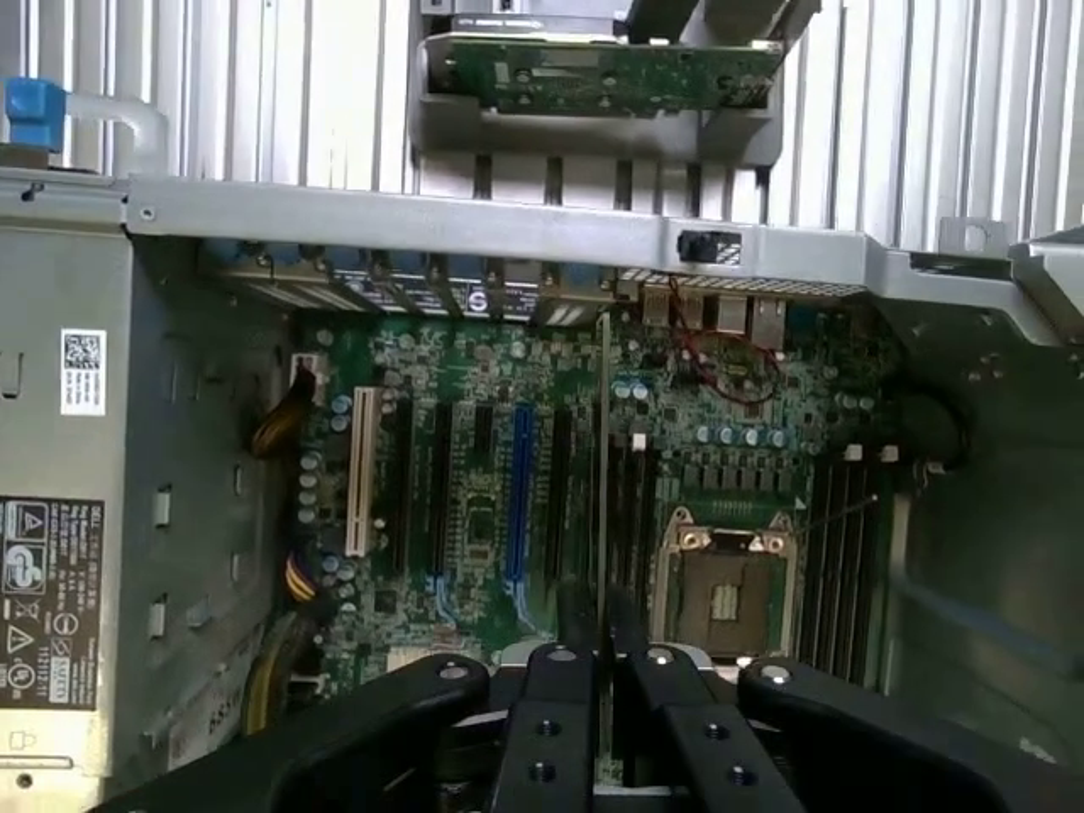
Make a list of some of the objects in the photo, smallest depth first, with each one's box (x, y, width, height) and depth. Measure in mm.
blue plastic latch: [5, 78, 61, 74]; 199 mm
green circuit board: [440, 36, 343, 83]; 313 mm
green circuit board: [300, 315, 298, 376]; 345 mm
green motherboard: [293, 305, 605, 389]; 350 mm
green circuit board: [608, 305, 291, 350]; 361 mm

